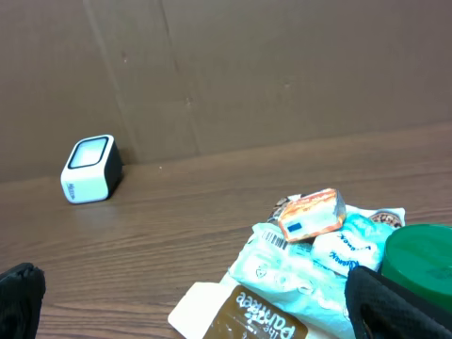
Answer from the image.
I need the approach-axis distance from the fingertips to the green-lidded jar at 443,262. It's 8.0 centimetres.
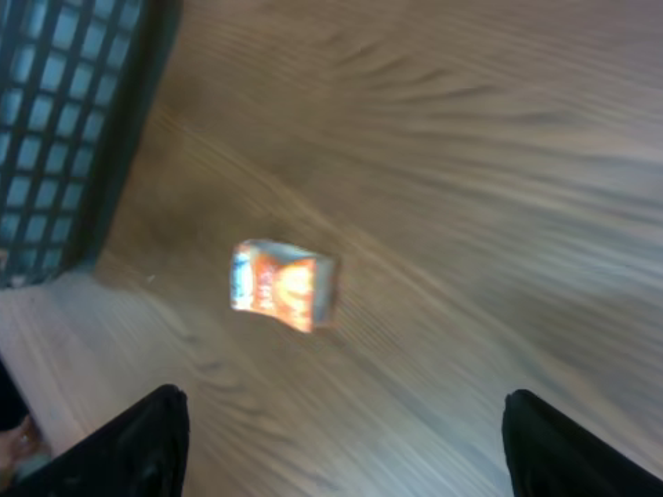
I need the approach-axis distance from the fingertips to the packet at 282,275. It's 19.9 centimetres.
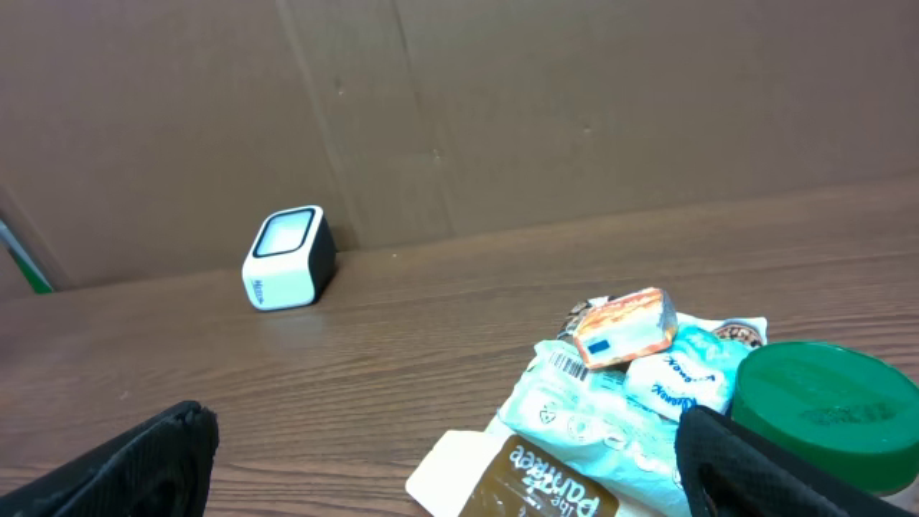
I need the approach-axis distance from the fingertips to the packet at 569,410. It's 12.0 centimetres.
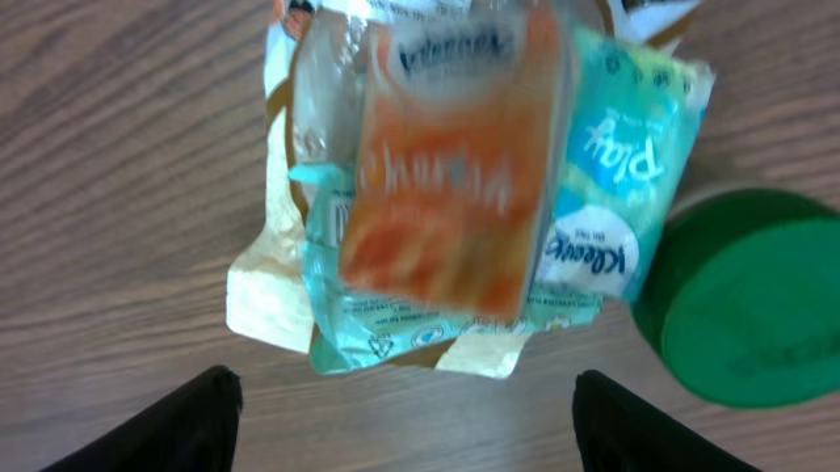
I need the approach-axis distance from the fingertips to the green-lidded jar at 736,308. It's 2.9 centimetres.
